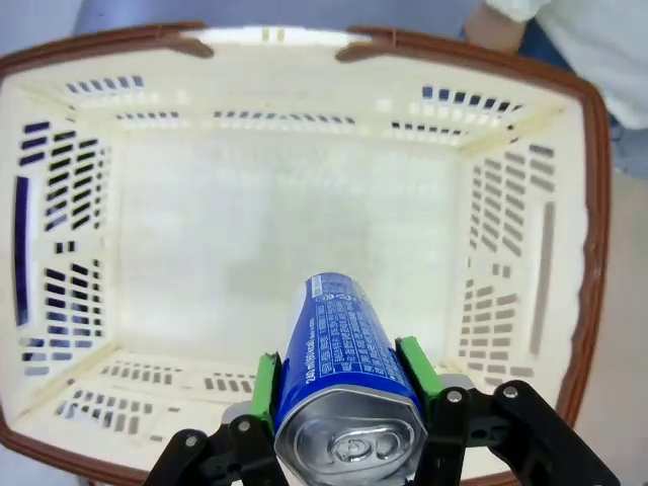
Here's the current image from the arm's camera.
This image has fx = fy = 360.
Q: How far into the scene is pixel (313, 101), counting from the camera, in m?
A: Its depth is about 0.244 metres.
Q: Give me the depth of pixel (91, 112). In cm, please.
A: Maybe 24.8 centimetres.
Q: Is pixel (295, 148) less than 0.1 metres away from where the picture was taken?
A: no
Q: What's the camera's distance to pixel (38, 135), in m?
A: I'd estimate 0.196 metres.
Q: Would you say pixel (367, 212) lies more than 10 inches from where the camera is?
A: yes
